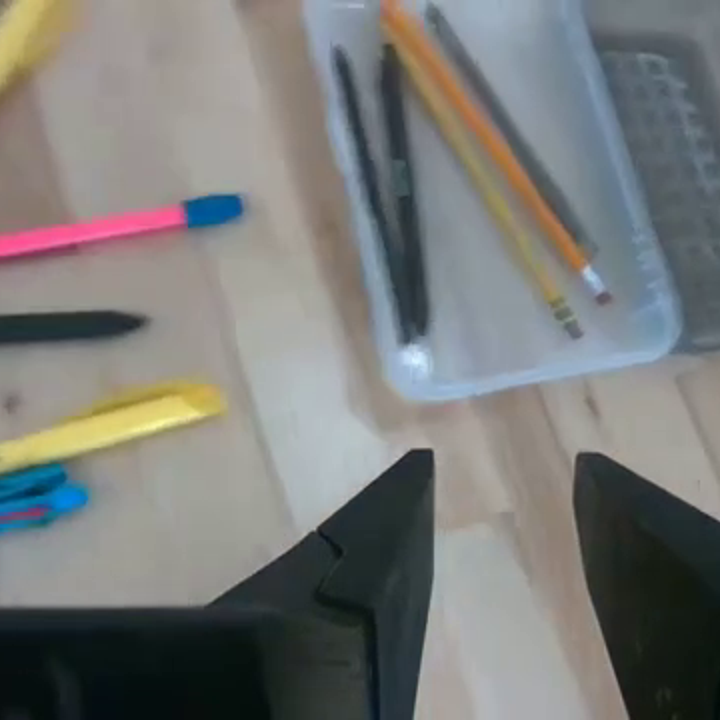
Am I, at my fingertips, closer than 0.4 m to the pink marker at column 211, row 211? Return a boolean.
True
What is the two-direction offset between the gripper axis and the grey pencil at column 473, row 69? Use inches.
Right 0.1 in, then up 3.1 in
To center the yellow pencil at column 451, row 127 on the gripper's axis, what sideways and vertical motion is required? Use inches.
Left 0.4 in, then up 2.1 in
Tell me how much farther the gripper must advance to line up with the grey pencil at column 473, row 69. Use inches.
10.1 in
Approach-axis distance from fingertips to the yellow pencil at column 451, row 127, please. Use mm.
234 mm
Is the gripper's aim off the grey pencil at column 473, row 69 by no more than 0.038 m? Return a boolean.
False
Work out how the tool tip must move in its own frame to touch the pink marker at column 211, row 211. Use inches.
Left 4.1 in, then up 0.9 in, then forward 6.5 in
